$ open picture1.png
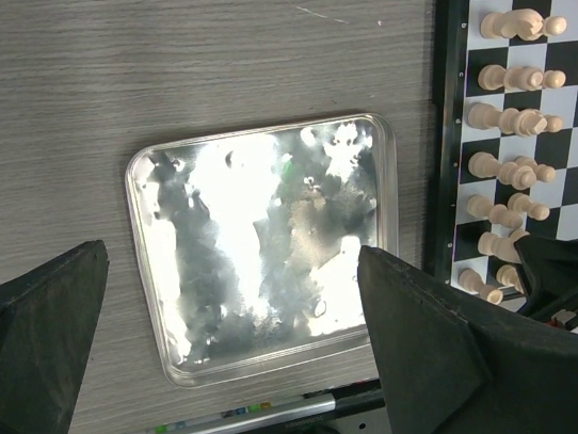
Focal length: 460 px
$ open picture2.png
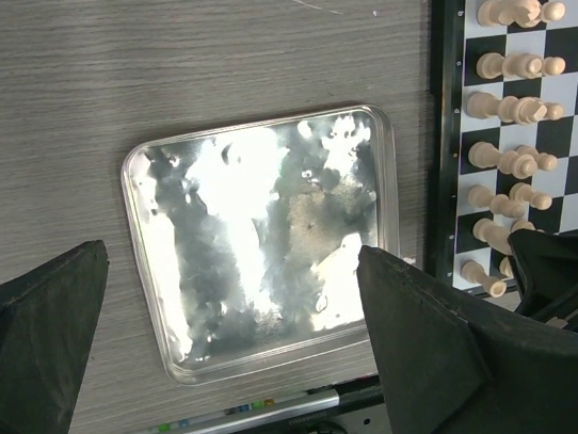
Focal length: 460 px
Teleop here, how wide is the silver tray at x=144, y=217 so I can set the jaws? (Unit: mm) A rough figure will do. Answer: 194 millimeters
